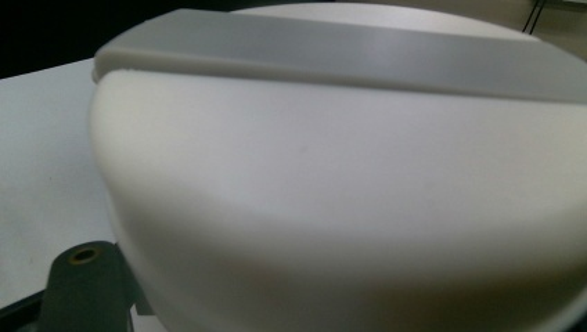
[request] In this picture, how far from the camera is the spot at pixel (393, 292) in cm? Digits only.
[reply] 5.8
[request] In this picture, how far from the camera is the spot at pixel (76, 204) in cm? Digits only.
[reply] 18.3
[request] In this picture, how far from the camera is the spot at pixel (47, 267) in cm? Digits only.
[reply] 15.0
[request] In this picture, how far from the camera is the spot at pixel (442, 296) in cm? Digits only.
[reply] 5.9
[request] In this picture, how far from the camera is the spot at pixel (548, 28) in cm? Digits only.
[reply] 99.3
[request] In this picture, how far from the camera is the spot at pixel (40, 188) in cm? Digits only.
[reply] 19.3
